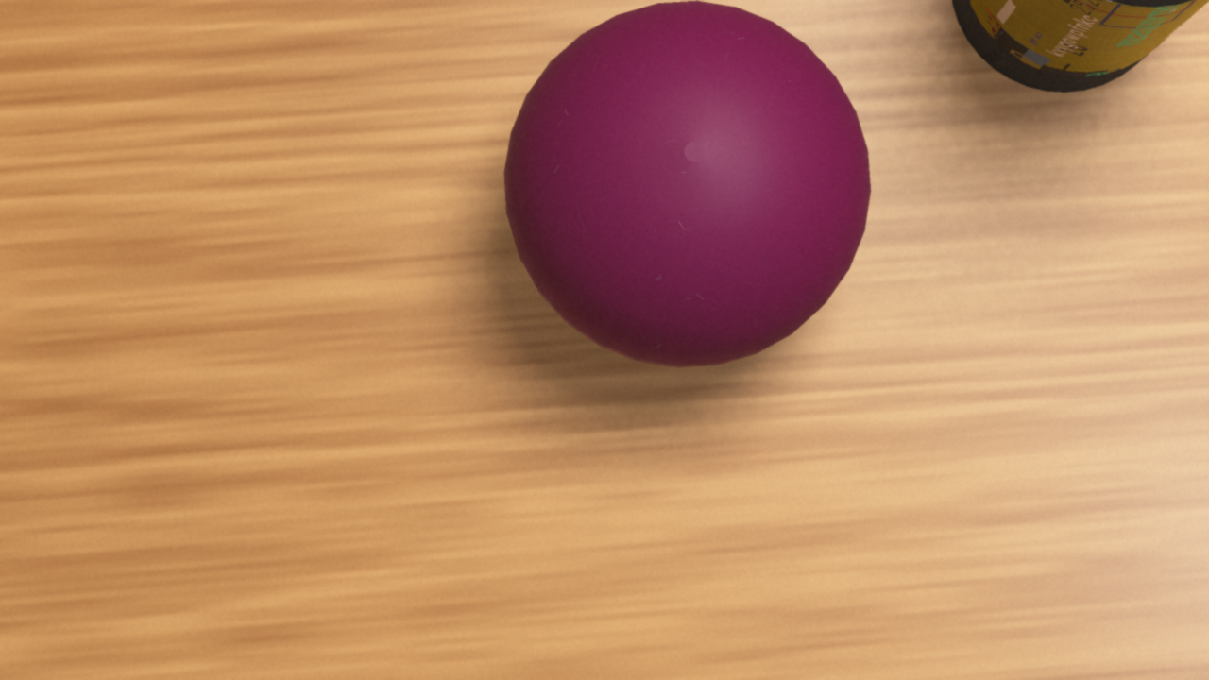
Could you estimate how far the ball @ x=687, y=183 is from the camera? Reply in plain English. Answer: The camera sees the ball @ x=687, y=183 at a depth of 352 millimetres.
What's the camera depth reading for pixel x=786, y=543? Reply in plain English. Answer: In camera coordinates, pixel x=786, y=543 has a depth of 412 millimetres.
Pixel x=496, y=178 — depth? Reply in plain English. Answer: The scene depth at pixel x=496, y=178 is 419 millimetres.
